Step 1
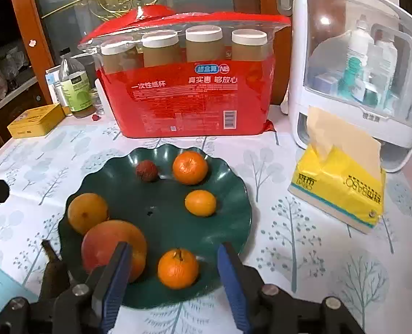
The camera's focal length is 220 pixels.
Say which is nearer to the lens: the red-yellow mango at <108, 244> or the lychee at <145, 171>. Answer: The red-yellow mango
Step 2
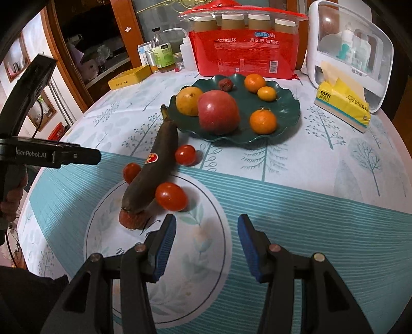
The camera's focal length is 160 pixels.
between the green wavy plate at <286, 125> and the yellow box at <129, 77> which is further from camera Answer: The yellow box
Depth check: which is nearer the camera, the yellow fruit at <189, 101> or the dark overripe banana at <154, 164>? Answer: The dark overripe banana
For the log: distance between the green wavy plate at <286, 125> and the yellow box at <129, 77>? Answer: ~581 millimetres
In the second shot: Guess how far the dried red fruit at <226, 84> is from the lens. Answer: ~289 millimetres
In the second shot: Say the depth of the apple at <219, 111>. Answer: ~183 millimetres
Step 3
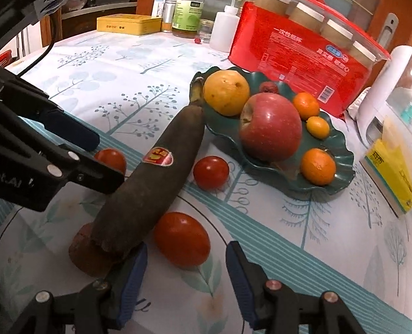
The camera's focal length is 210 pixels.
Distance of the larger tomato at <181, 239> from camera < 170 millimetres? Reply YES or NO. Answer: YES
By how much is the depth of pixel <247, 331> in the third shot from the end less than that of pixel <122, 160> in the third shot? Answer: 75 millimetres
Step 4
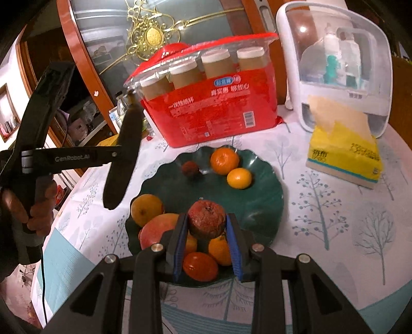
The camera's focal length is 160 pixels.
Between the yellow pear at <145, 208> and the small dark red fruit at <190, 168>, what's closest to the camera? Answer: The yellow pear
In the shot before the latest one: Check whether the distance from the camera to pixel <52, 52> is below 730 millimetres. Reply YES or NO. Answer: YES
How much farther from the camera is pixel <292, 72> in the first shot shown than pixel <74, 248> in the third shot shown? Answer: 247 millimetres
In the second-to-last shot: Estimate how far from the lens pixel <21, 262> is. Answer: ~84 millimetres
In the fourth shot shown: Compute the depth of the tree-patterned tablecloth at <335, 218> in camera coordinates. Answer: ~150 millimetres
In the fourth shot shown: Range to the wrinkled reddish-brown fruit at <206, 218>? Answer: ~109 millimetres
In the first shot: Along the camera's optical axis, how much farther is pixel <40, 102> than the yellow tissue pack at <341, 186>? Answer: ~1022 millimetres
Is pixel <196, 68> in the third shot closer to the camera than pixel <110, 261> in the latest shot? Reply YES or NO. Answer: NO
